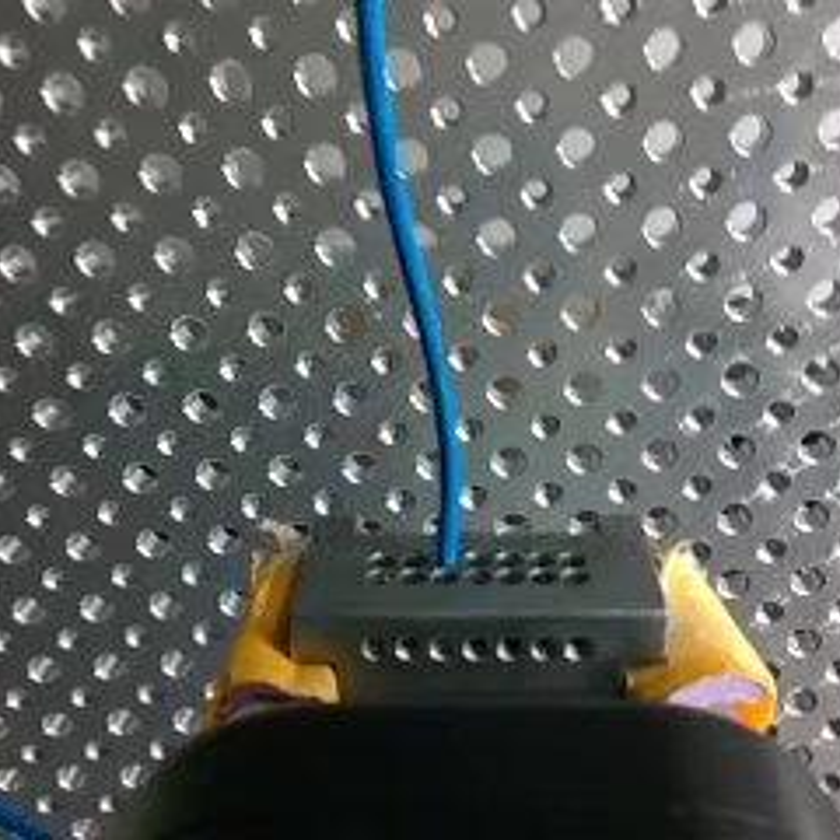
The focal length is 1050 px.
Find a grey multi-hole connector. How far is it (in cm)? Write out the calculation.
Position in the image: (523, 624)
Edges: (291, 613), (662, 608)
Apparent size = sqrt((662 - 291)**2 + (613 - 608)**2) = 371 px
True size ~ 4.1 cm
Distance from the camera = focal length * true size / apparent size = 1050 * 4.1 / 371 = 11.6 cm
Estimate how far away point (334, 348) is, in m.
0.27
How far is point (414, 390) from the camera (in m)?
0.28
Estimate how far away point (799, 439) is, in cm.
27.7
